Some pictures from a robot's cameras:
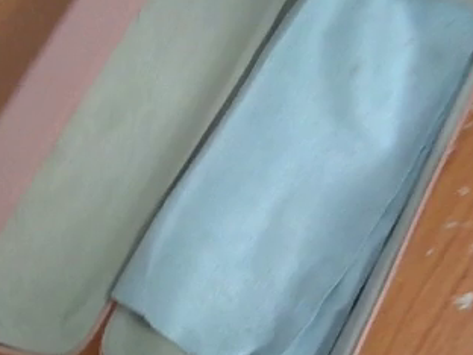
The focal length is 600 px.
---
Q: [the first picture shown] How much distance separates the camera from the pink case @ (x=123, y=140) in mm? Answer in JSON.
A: {"value_mm": 142}
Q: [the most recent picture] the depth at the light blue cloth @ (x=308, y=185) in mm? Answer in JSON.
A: {"value_mm": 190}
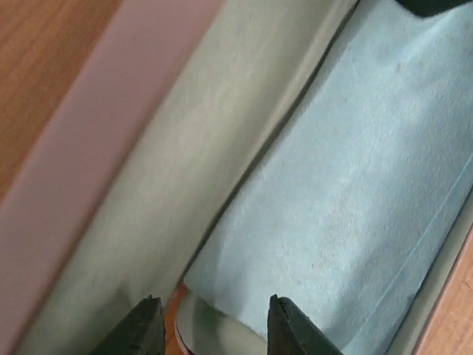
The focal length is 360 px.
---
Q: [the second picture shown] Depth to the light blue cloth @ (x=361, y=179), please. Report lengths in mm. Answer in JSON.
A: {"value_mm": 122}
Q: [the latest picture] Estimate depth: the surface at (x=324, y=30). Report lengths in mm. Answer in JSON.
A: {"value_mm": 126}
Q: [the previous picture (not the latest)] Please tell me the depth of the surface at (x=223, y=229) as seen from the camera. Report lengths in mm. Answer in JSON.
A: {"value_mm": 179}
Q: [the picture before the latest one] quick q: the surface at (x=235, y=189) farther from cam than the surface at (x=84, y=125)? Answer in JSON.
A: {"value": true}
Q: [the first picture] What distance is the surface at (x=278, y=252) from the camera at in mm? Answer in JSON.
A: {"value_mm": 184}
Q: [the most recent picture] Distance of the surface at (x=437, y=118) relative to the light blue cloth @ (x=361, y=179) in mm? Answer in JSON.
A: {"value_mm": 32}
